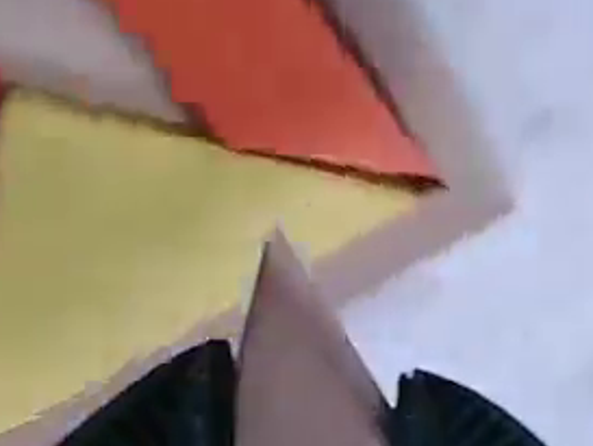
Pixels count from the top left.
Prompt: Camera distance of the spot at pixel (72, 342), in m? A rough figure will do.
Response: Its depth is about 0.17 m.

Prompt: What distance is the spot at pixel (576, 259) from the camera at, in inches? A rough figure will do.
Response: Estimated at 7 in.

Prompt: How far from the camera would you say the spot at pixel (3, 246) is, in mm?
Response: Somewhere near 162 mm.

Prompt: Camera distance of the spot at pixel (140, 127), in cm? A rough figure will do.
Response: 16 cm, roughly.

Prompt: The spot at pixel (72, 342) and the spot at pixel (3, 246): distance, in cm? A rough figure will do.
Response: It comes to 2 cm.

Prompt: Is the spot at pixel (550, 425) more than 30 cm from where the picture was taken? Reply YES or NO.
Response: NO.

